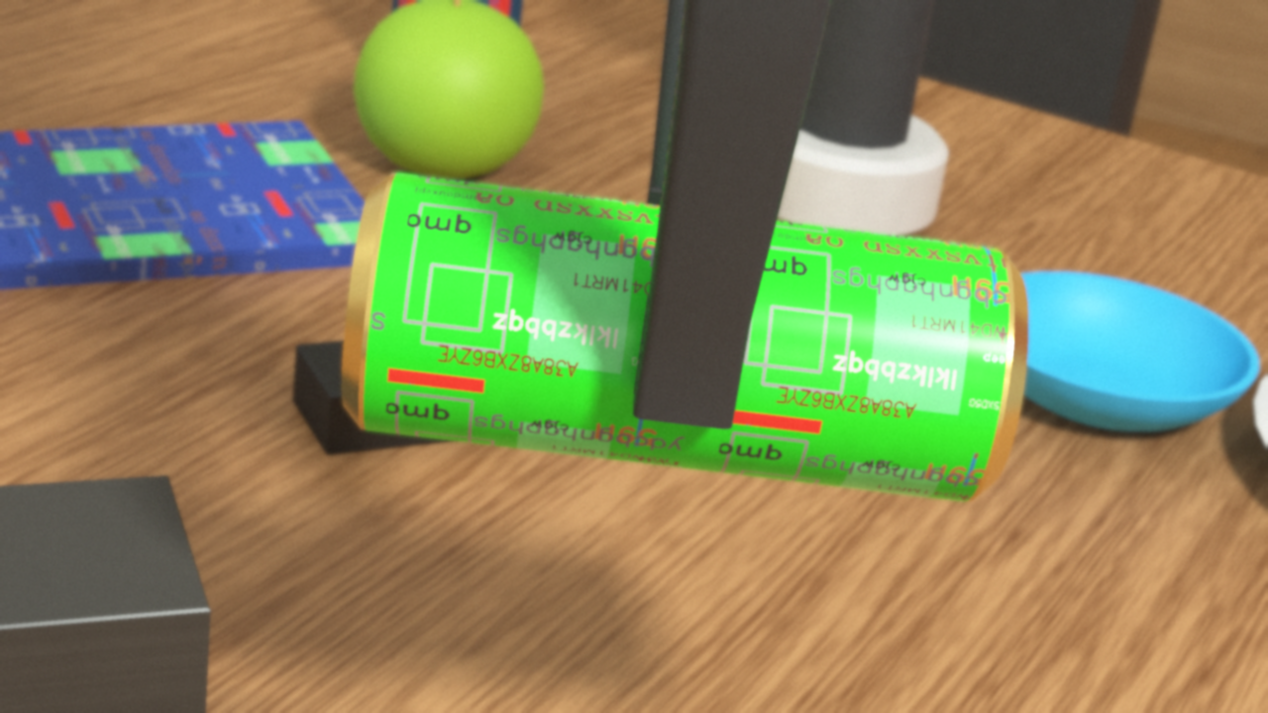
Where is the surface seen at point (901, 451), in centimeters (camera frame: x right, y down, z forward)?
(5.3, 1.9, 42.7)

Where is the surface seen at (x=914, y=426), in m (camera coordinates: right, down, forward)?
(0.055, 0.014, 0.424)

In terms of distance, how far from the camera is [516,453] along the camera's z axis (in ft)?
2.27

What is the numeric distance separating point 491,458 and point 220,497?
89 millimetres

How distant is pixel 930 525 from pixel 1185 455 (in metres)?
0.12

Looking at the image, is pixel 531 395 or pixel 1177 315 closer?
pixel 531 395

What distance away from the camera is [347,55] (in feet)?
3.31

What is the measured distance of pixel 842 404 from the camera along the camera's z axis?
1.384 ft

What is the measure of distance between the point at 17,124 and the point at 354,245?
7.07 inches

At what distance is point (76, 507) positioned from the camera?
516 mm

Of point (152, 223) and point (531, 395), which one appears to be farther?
point (152, 223)

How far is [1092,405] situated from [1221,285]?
0.19m

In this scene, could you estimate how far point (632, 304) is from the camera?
41.9cm

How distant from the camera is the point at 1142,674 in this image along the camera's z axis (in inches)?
24.45

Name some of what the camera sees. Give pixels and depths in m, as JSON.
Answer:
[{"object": "bowl", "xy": [1129, 354], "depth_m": 0.805}]

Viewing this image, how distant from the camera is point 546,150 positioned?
93.3cm

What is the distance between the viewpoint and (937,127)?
3.360 ft

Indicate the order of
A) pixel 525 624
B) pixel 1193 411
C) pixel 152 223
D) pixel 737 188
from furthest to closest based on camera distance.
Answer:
1. pixel 152 223
2. pixel 1193 411
3. pixel 525 624
4. pixel 737 188
